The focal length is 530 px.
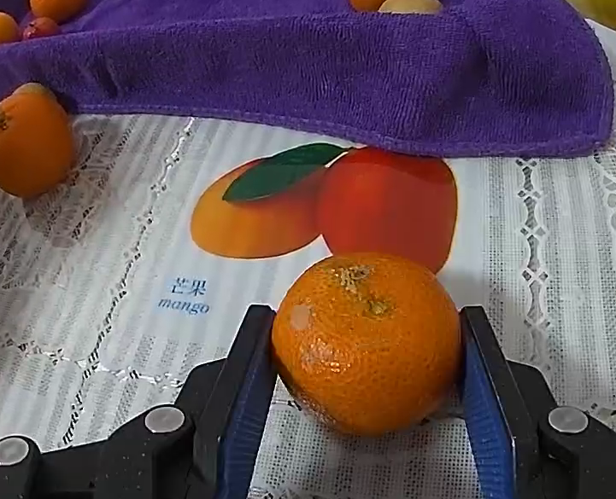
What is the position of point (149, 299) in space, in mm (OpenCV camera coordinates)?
(-48, 16, 155)

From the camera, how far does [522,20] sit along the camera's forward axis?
13.9 centimetres

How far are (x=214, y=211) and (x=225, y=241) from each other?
0.044 feet

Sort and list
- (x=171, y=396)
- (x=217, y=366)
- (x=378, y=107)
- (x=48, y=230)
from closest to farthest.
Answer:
(x=217, y=366) < (x=171, y=396) < (x=378, y=107) < (x=48, y=230)

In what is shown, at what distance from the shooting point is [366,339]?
0.096 metres

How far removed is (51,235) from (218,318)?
0.082 metres

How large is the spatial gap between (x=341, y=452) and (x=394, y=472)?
1.3 centimetres

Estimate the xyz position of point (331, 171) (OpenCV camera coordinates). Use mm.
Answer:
(8, -25, 168)

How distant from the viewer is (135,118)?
0.209 meters

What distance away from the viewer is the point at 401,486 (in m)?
0.110

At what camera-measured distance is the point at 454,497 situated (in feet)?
0.345

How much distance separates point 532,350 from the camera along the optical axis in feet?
0.392

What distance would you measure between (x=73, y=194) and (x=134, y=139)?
3.3cm

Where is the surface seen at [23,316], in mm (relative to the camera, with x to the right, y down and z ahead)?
(-98, 25, 162)

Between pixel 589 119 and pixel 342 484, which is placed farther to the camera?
pixel 589 119

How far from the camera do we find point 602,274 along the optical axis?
12.5cm

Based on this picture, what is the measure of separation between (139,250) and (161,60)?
2.88 inches

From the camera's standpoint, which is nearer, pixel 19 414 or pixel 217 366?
pixel 217 366

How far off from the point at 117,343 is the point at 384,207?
9.0cm

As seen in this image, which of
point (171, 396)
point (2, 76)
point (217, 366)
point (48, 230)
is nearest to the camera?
point (217, 366)

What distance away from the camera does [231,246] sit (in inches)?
6.27

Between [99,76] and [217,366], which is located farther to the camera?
[99,76]

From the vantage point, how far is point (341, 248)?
0.493 feet
